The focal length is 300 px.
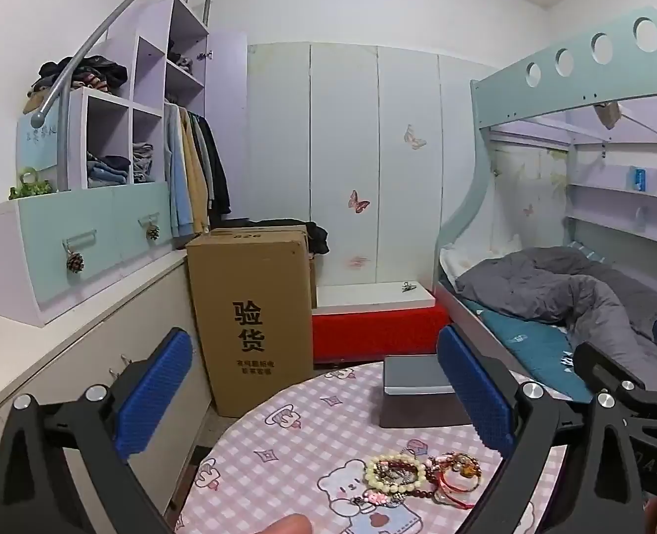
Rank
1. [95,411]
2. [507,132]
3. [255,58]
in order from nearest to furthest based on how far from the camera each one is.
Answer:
[95,411] < [255,58] < [507,132]

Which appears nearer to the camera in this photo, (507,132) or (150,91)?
(150,91)

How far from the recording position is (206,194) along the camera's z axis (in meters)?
1.249

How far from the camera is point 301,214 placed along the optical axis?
1.718 m

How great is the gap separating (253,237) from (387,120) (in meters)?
1.064

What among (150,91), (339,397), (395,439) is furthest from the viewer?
(150,91)

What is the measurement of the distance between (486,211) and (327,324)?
122.2cm

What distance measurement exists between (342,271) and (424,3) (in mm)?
1869

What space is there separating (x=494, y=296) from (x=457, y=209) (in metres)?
0.650

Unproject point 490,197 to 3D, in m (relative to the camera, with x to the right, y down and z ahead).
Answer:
(1.050, -0.427, 1.731)

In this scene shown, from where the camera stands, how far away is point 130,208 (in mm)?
829

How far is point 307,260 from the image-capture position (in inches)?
43.49

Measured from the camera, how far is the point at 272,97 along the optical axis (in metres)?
1.511

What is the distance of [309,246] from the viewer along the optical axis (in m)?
1.492

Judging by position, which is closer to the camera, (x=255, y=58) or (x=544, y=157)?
(x=255, y=58)

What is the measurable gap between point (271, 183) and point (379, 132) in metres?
0.682

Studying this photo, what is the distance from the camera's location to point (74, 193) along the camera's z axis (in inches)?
21.81

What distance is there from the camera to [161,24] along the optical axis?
85.9 centimetres

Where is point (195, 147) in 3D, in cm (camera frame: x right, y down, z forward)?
(-59.1, -52.7, 119.5)

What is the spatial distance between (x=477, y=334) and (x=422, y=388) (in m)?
1.092

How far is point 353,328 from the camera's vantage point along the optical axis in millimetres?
1530

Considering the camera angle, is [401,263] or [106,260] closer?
[106,260]

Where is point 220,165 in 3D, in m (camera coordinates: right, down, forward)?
(-0.557, -0.519, 1.439)
